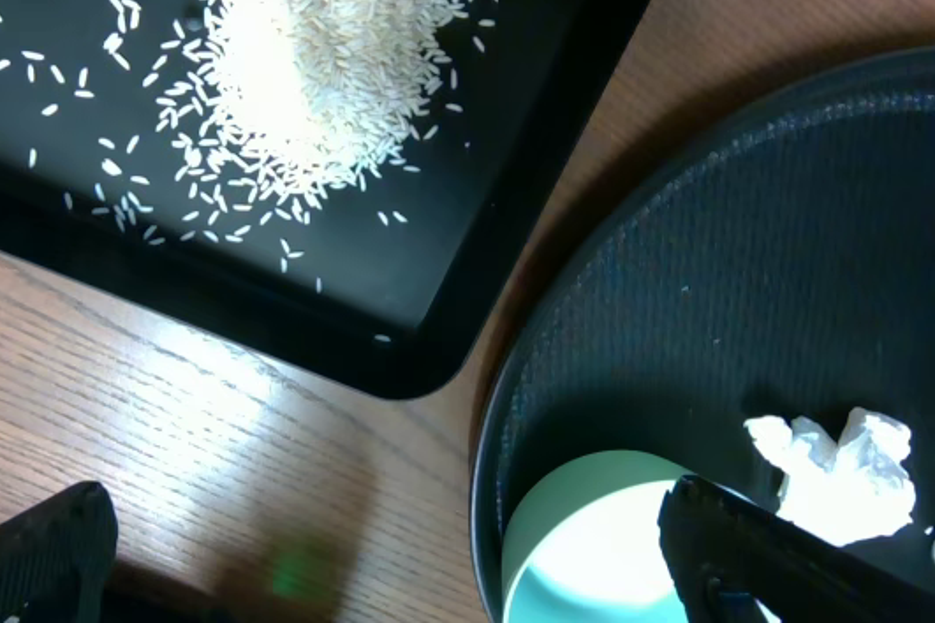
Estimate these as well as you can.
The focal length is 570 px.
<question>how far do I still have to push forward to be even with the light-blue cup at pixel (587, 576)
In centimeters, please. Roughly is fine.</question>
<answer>12 centimeters</answer>
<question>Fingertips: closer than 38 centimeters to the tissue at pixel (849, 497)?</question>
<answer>Yes</answer>
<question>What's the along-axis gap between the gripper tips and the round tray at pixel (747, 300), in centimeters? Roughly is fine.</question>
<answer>15 centimeters</answer>
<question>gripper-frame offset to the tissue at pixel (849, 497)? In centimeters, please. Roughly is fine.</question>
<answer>Right 20 centimeters, down 11 centimeters and forward 12 centimeters</answer>
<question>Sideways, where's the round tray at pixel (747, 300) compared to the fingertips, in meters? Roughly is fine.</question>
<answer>Right 0.16 meters</answer>
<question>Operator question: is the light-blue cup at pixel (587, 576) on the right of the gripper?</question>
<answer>Yes</answer>
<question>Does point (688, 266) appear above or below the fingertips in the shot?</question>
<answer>Above</answer>
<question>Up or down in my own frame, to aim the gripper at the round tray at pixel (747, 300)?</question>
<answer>Down</answer>
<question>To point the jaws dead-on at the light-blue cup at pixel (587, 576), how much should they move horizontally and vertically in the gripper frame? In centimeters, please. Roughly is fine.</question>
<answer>Right 9 centimeters and down 16 centimeters</answer>
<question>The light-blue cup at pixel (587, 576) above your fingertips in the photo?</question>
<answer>No</answer>
